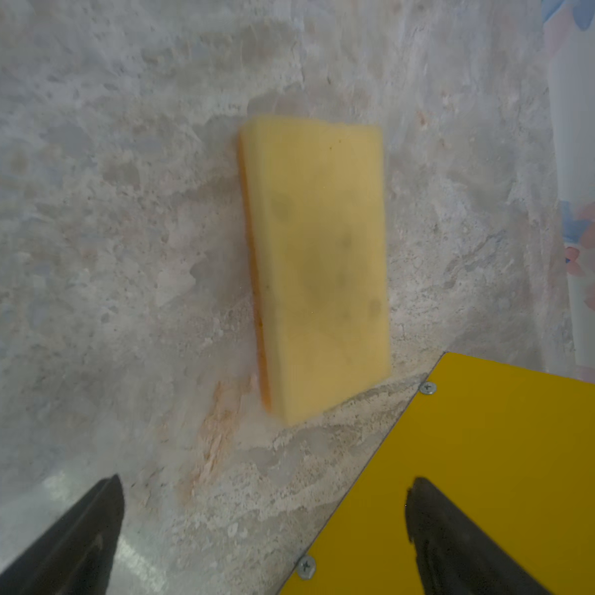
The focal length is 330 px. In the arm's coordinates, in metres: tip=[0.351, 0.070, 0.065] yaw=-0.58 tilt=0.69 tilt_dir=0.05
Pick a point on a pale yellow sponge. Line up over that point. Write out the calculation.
Pale yellow sponge: at (315, 268)
Where the gripper would land: (190, 428)
Gap right in the image ~ 0.047 m
Gap up in the image ~ 0.061 m
Image right, in the arm's axes = (cos(yaw), sin(yaw)) = (cos(-0.58), sin(-0.58)) = (0.836, -0.548)
Image up, in the arm's axes = (-sin(yaw), cos(yaw)) = (0.548, 0.836)
Move = gap right * image right + gap up * image up = 0.047 * (0.836, -0.548) + 0.061 * (0.548, 0.836) = (0.073, 0.025) m
New position = tip + move = (0.351, 0.070) + (0.073, 0.025) = (0.424, 0.095) m
Distance to move = sqrt(0.073**2 + 0.025**2) = 0.077 m
Lined up before moving (within 0.02 m)? 0.077 >= 0.02, so no
